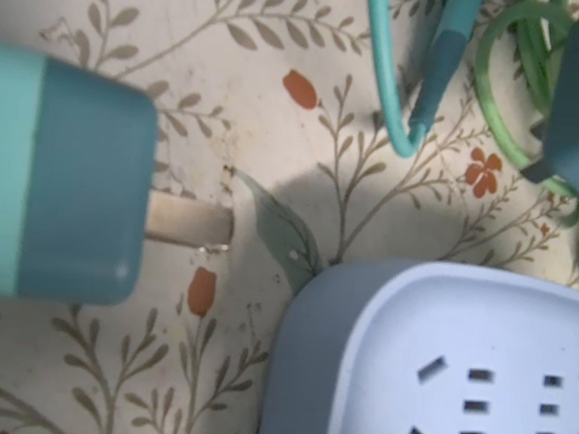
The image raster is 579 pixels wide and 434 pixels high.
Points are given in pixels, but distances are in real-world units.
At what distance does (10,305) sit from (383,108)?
90 millimetres

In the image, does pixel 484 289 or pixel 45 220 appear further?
pixel 484 289

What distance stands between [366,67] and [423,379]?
74 mm

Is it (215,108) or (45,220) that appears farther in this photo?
(215,108)

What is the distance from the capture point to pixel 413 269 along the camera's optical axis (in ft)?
0.314

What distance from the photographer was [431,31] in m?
0.141

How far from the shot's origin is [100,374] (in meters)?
0.092

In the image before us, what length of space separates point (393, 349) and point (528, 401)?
0.041 metres

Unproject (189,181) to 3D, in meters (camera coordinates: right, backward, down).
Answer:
(-0.022, -0.104, -0.006)

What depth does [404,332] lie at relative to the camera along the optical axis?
9.3cm

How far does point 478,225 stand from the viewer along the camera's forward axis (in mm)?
147

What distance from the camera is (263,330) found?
111 mm

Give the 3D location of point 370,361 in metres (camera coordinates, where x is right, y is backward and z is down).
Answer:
(0.015, -0.090, 0.026)

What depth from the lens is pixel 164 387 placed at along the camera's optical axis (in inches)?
3.86

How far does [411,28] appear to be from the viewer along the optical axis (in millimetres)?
137

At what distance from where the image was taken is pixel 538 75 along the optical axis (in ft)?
0.508

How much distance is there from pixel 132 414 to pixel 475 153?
0.380ft

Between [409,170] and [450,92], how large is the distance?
0.025 m

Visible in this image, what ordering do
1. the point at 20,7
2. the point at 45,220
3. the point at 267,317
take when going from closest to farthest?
1. the point at 45,220
2. the point at 20,7
3. the point at 267,317

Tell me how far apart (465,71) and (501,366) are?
0.264 feet

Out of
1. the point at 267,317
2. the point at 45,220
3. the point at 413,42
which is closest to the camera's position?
the point at 45,220

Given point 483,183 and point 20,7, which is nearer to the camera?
point 20,7

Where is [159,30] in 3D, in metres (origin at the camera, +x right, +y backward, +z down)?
(-0.027, -0.103, -0.035)
